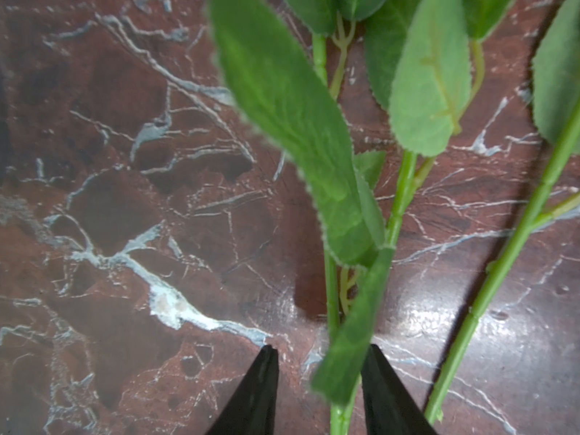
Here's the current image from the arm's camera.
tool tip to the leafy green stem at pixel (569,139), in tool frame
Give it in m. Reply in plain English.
0.087 m right, 0.072 m up and 0.025 m forward, relative to the hand.

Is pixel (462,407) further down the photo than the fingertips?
Yes.

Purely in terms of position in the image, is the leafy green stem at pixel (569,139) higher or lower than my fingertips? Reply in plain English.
The leafy green stem at pixel (569,139) is higher in the image.

